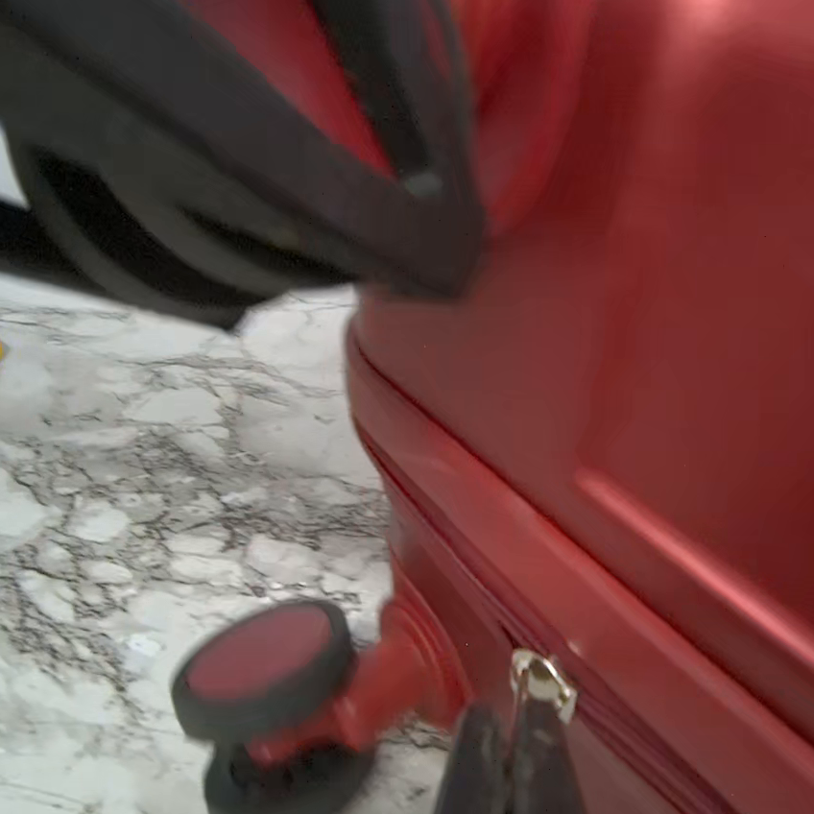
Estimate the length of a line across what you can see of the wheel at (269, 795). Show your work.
True size: about 4.7 cm
Edge pixels: (203, 795), (356, 795)
Size in the image = 356 - 203 = 153 px
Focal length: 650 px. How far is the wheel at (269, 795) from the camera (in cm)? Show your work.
Depth = focal length * true size / size in the image = 650 * 4.7 / 153 = 20.0 cm
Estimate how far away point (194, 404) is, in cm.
40.4
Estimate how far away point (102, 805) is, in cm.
21.1
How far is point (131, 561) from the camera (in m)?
0.30
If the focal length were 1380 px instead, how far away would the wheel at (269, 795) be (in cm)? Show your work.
Depth = focal length * true size / size in the image = 1380 * 4.7 / 153 = 42.4 cm
